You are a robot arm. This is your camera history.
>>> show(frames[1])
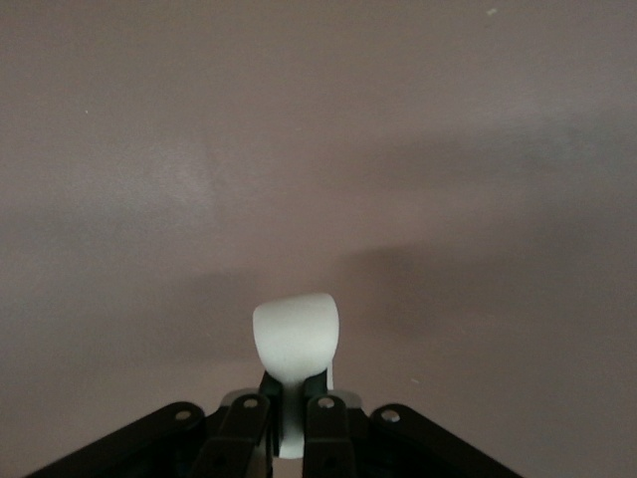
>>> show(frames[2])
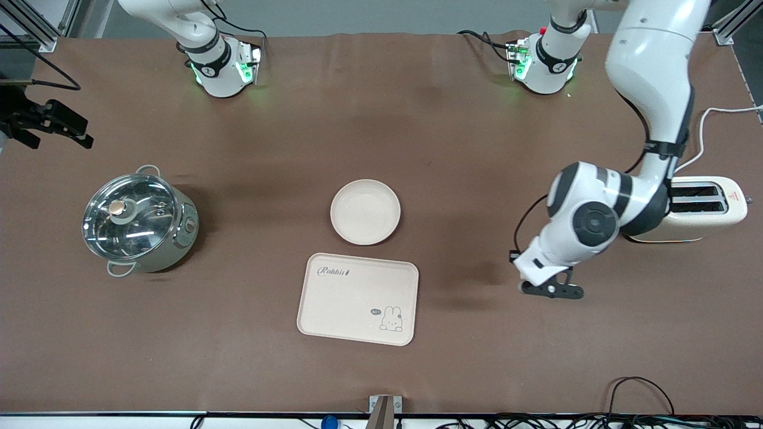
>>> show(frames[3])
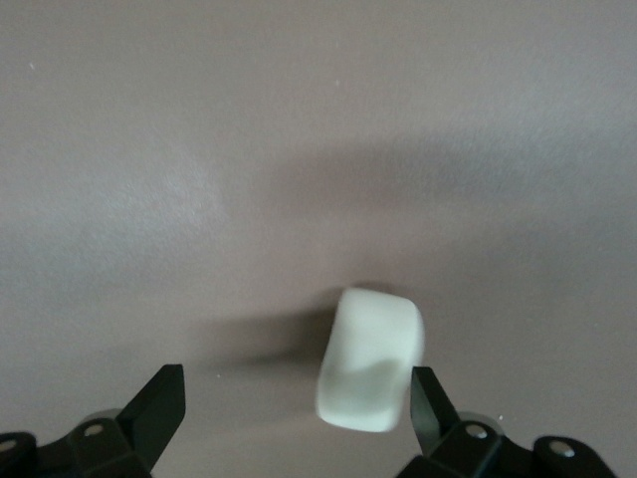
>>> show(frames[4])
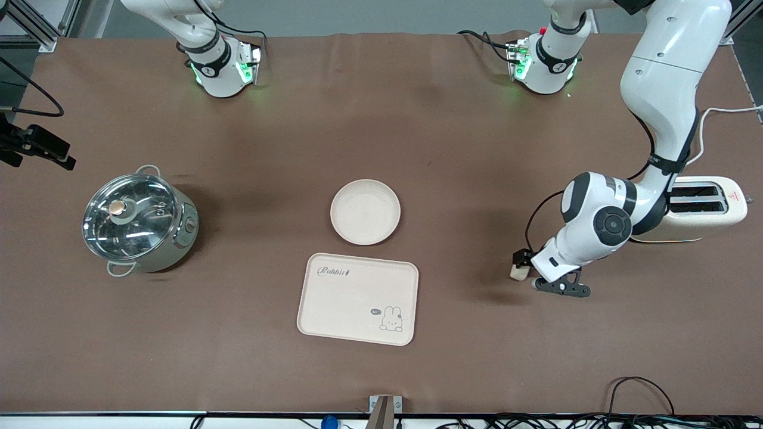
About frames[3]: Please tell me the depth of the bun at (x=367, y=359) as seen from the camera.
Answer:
0.168 m.
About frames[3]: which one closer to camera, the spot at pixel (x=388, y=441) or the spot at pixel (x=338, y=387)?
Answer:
The spot at pixel (x=338, y=387).
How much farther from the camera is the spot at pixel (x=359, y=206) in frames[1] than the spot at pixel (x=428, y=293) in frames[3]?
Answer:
0.059 m.
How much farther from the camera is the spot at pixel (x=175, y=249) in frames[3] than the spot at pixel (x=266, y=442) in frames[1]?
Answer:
0.077 m.
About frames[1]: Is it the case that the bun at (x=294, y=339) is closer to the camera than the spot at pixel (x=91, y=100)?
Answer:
Yes.
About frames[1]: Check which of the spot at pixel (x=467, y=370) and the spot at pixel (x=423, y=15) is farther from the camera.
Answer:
The spot at pixel (x=467, y=370).
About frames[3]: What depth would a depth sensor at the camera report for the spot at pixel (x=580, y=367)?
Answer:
0.202 m.
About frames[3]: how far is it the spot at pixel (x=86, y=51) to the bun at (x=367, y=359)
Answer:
0.187 m.
